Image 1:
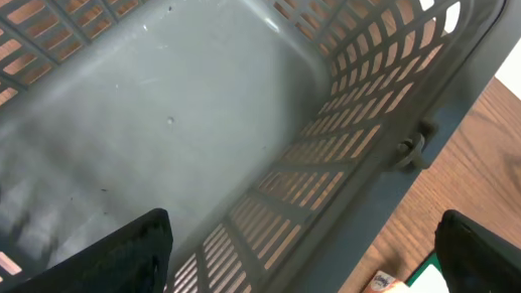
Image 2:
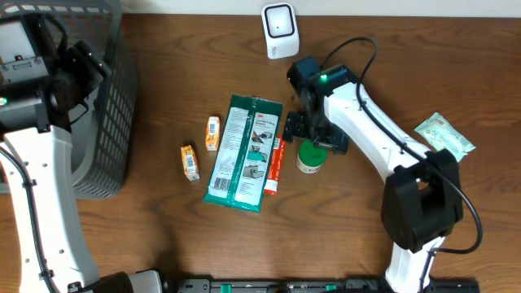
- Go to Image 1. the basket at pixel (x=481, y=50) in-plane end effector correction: 0.087m right / 0.030m up
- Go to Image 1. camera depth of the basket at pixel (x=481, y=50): 0.158m
